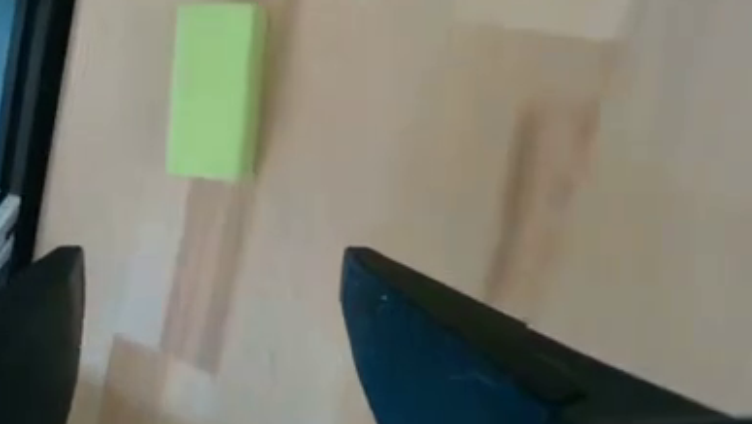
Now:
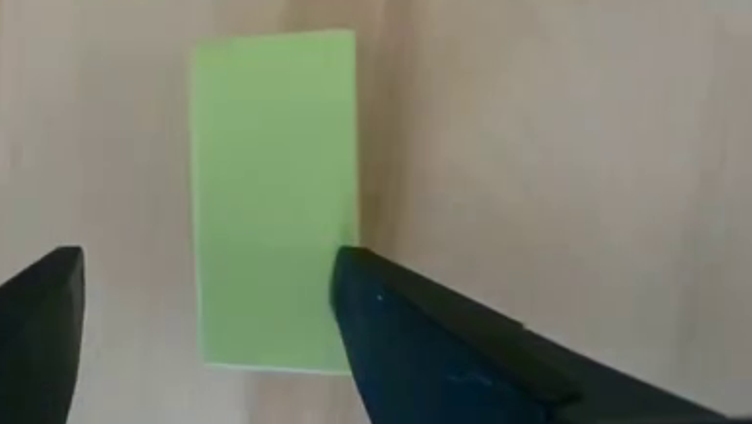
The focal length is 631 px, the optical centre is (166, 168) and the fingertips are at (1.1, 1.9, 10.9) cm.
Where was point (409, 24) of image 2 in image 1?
[295, 2]
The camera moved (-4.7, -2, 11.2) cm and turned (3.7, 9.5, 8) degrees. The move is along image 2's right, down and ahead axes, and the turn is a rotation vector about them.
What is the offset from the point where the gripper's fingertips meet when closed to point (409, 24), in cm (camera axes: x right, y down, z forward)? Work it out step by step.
Same point in image 1: (295, 2)
Lens distortion: small
Corrected for the turn = (295, 2) rotated by (-3.7, -9.5, -8) degrees = (167, 39)
Parallax in x = 167 - 409 = -242 px
Pixels from centre = 167 - 166 = 1 px
Depth = (focal length * move right - pixels from centre * move ahead) / parallax = (631 * (-4.7) - 1 * 11.2) / (-242) = (-2965.7 - 11.2) / (-242) = -2976.9 / (-242) = 12.3 cm
Right of the camera = (x - centre x) * depth / focal length = (409 - 166) * 12.3 / 631 = 4.7 cm
Down from the camera = (y - centre y) * depth / focal length = (24 - 168) * 12.3 / 631 = -2.8 cm
From the fingertips = (right, down, depth) - fingertips = (4.7, -2.8, 12.3) - (1.1, 1.9, 10.9) = (3.6, -4.7, 1.4) cm
Between the fingers? no
